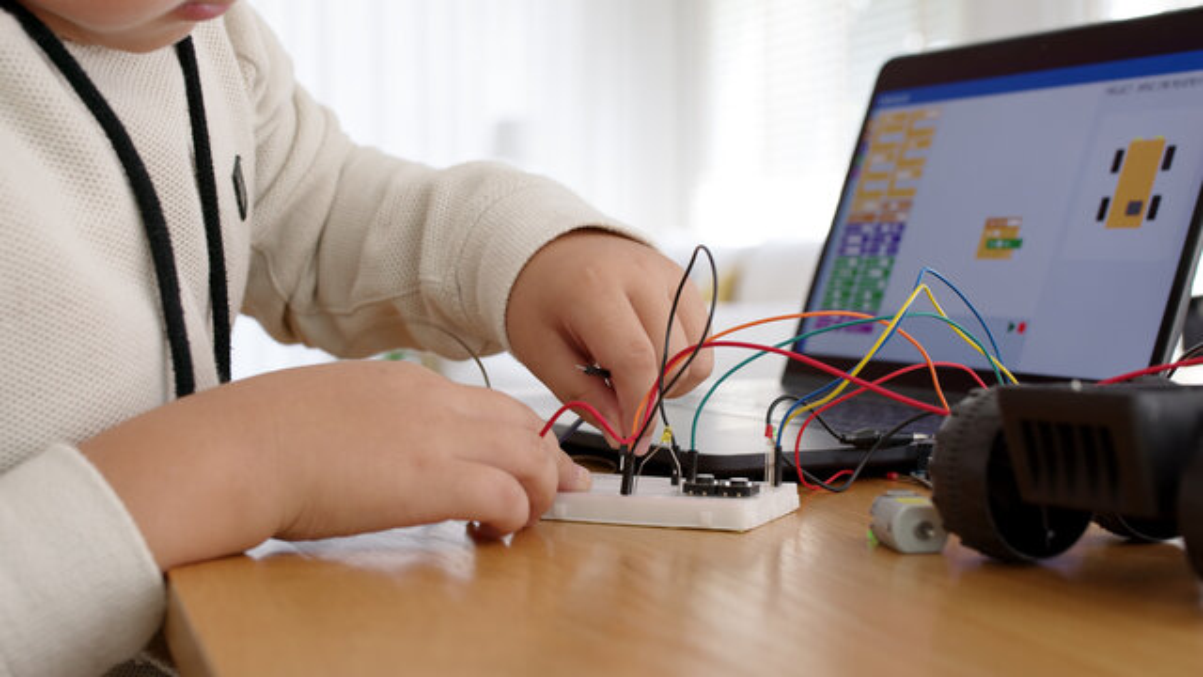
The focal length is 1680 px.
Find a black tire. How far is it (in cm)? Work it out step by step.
Pixel: (993, 489)
Edge pixels: (946, 420), (1040, 557)
Apparent span = √((1040 − 946)² + (557 − 420)²) = 166 px
True span ≈ 5.0 cm
Depth = focal length × true span / apparent span = 1680 × 5.0 / 166 = 50.6 cm
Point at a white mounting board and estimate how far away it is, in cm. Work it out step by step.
Pixel: (670, 506)
Edge pixels: (551, 504), (796, 508)
Apparent span = √((796 − 551)² + (508 − 504)²) = 245 px
True span ≈ 8.4 cm
Depth = focal length × true span / apparent span = 1680 × 8.4 / 245 = 57.6 cm
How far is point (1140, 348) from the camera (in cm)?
83.0
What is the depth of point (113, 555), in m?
0.514
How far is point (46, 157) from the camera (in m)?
0.661
